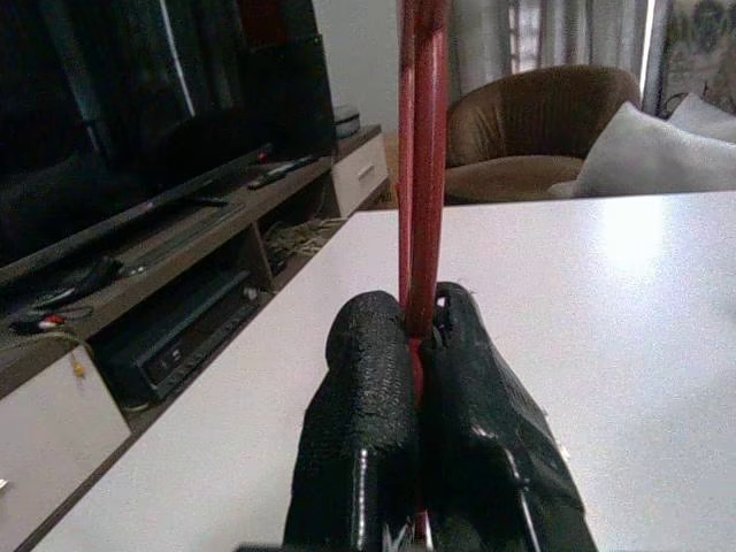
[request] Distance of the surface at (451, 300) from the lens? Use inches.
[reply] 3.3 inches.
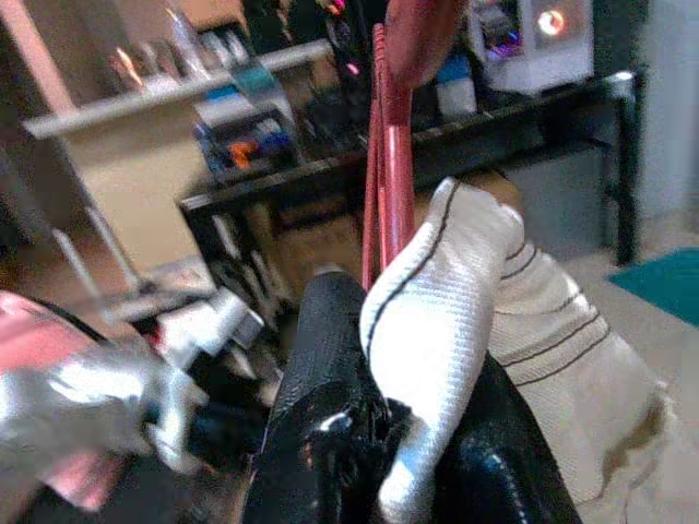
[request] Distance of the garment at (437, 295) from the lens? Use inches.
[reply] 2.5 inches.
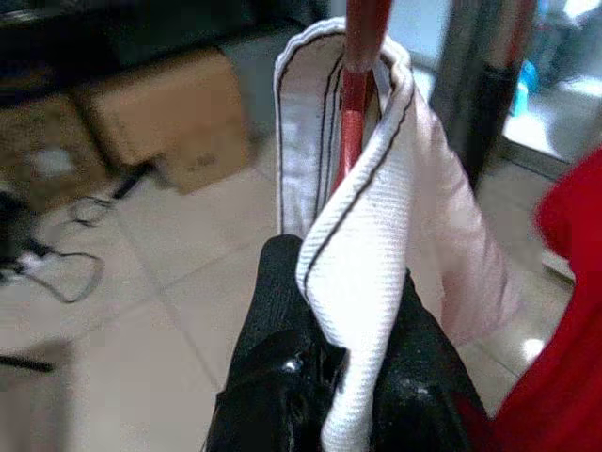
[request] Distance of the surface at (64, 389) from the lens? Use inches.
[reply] 36.4 inches.
